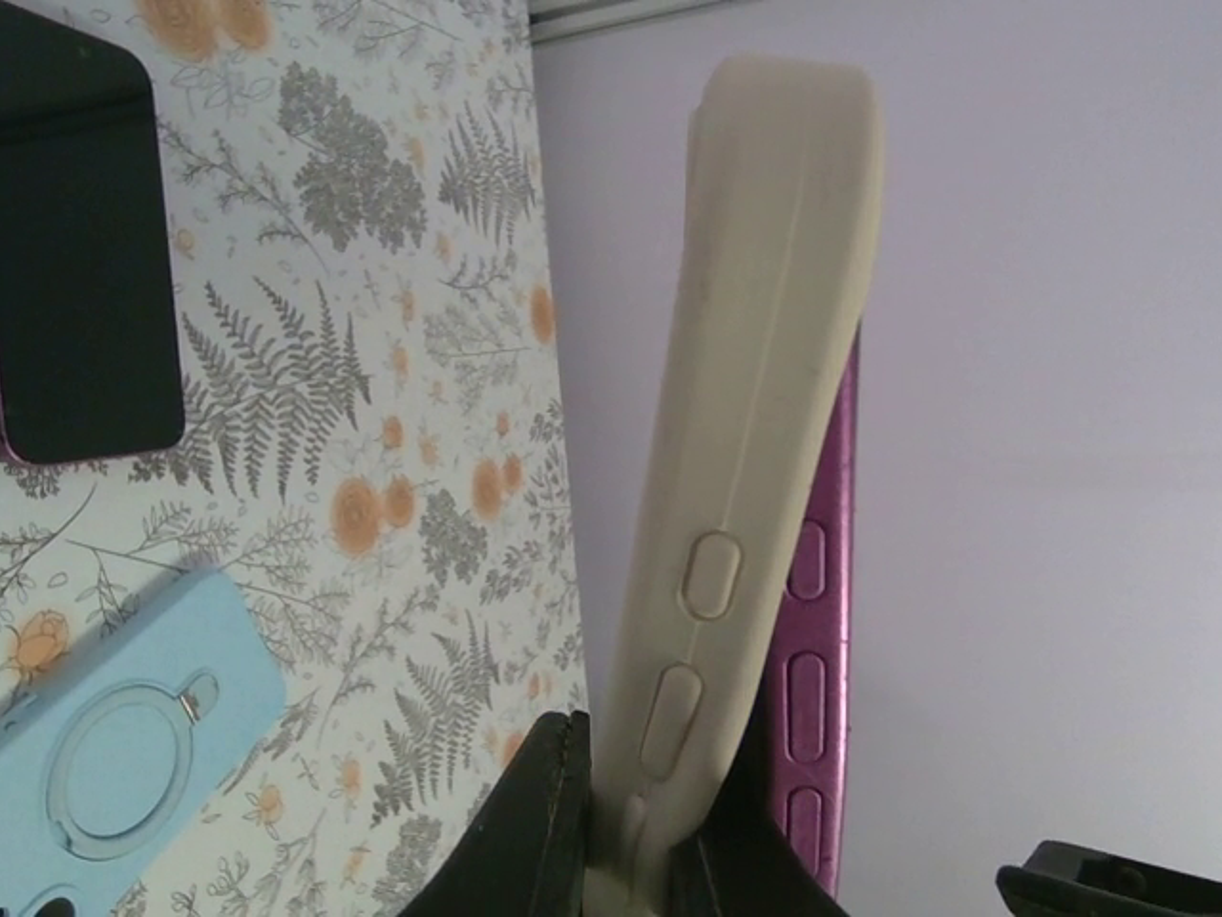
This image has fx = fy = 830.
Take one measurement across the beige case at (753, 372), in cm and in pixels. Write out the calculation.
Physical size ≈ 6.0 cm
Endpoints: (679, 841), (803, 61)
Size in the image = √((803 − 679)² + (841 − 61)²) = 790 px
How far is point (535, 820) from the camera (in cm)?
6.6
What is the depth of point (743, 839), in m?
0.063
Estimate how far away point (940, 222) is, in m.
0.652
